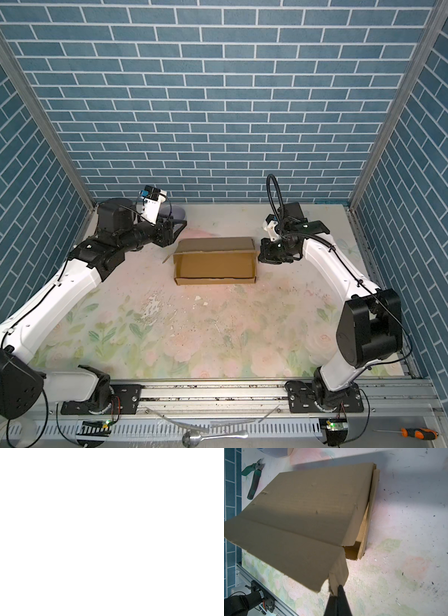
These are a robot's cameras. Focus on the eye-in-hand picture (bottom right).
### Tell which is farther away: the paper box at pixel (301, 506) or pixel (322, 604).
Pixel (322, 604)

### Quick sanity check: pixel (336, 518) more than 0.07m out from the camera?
Yep

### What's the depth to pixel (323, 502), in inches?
5.9in

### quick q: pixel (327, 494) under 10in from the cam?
Yep

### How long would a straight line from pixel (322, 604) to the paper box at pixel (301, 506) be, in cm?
29.8cm

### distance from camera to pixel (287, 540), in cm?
11.8cm

